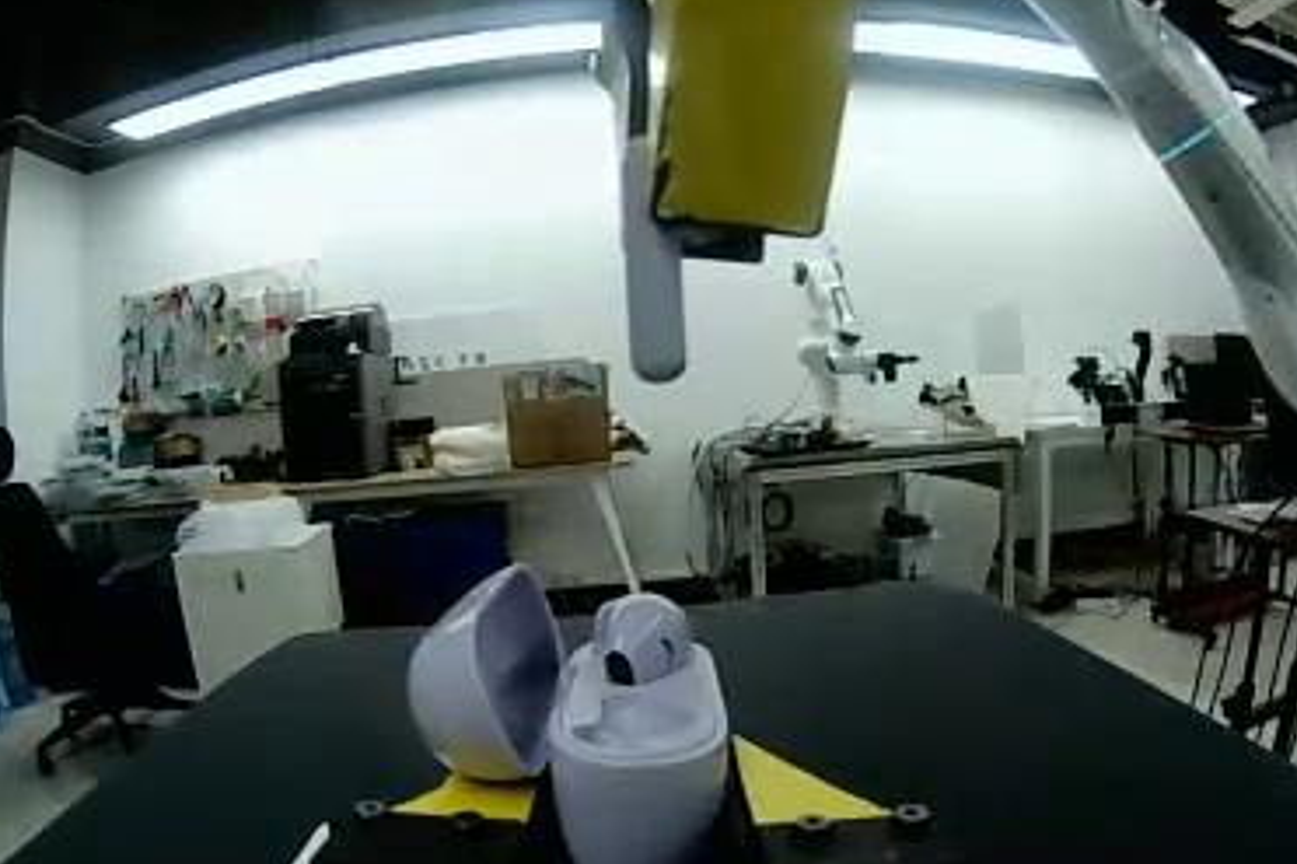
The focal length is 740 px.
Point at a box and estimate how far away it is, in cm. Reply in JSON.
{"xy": [557, 400], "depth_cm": 249.0}
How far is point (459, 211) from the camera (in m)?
3.028
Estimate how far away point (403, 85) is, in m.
2.988
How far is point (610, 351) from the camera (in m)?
3.064
